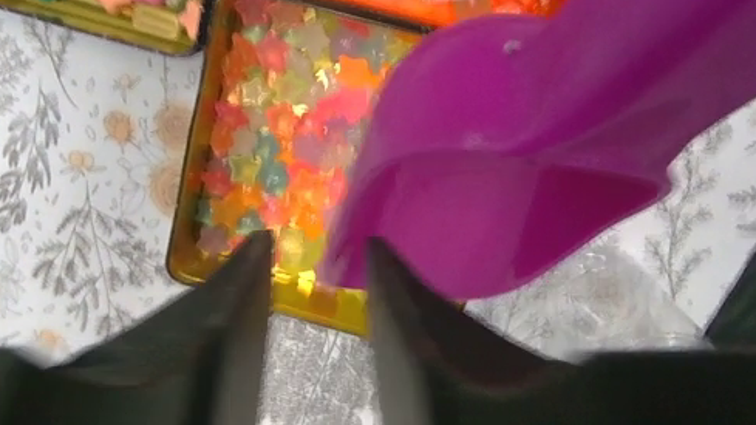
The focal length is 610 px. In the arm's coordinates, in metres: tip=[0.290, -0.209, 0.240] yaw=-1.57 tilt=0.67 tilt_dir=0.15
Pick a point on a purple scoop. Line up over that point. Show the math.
Purple scoop: at (523, 133)
Where the gripper would land: (366, 129)
Error right in the picture ~ 0.039 m
Error up in the picture ~ 0.035 m
Picture right, in the arm's axes = (cos(yaw), sin(yaw)) = (cos(-1.57), sin(-1.57)) = (0.001, -1.000)
Picture up, in the arm's axes = (-sin(yaw), cos(yaw)) = (1.000, 0.001)
Move = error right * picture right + error up * picture up = 0.039 * (0.001, -1.000) + 0.035 * (1.000, 0.001) = (0.035, -0.039) m
Target = tip + move = (0.290, -0.209) + (0.035, -0.039) = (0.325, -0.248) m
Length of the move = sqrt(0.035**2 + (-0.039)**2) = 0.052 m
Lined up before moving (within 0.02 m)? 0.052 >= 0.02, so no
